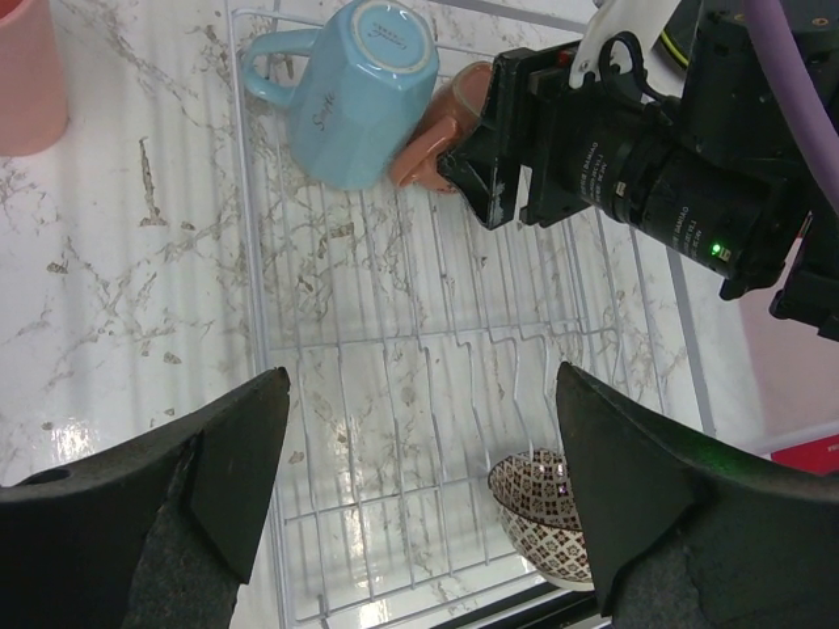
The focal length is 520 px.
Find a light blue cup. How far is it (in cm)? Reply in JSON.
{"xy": [357, 105], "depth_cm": 29.3}
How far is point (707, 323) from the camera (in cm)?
54.8
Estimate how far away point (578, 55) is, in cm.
24.3
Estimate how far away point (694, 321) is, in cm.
54.0
